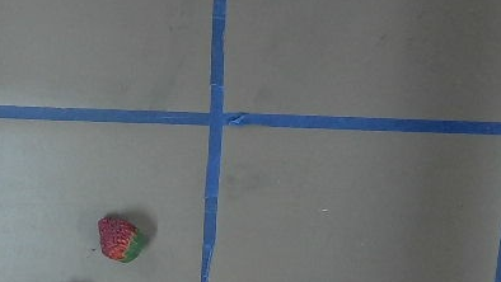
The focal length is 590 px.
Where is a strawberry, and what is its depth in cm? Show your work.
Location: (120, 238)
Edges: (99, 229), (140, 250)
Size in the image = √((140 - 99)² + (250 - 229)²) = 46 px
Real size ≈ 3.6 cm
Distance = focal length · real size / size in the image = 590 · 3.6 / 46 = 46.2 cm
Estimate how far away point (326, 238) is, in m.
0.47
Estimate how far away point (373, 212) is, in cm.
46.7
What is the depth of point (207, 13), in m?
0.44
